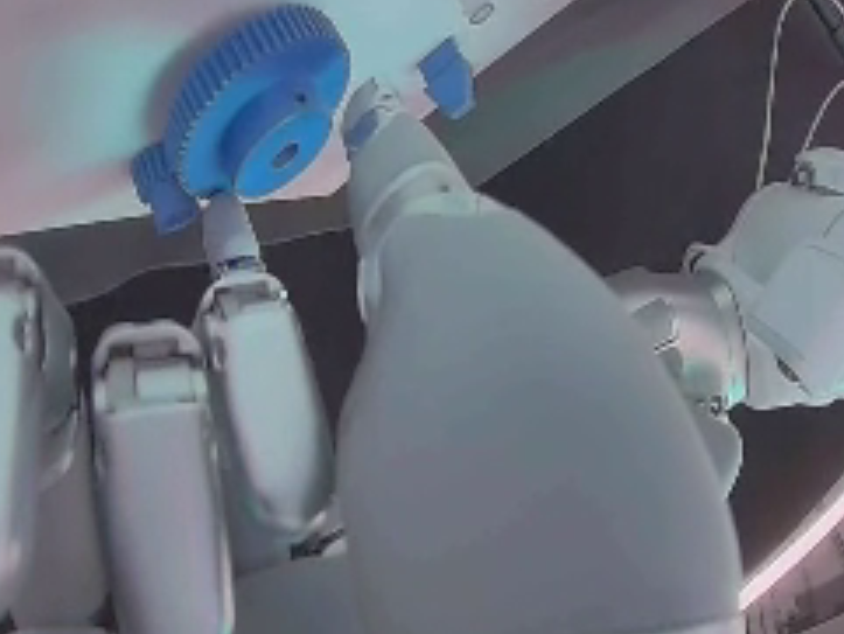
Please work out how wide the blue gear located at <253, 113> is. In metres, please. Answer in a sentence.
The blue gear located at <253, 113> is roughly 0.061 m across.
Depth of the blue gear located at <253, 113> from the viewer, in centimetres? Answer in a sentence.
The distance between the lens and the blue gear located at <253, 113> is 13.3 cm.
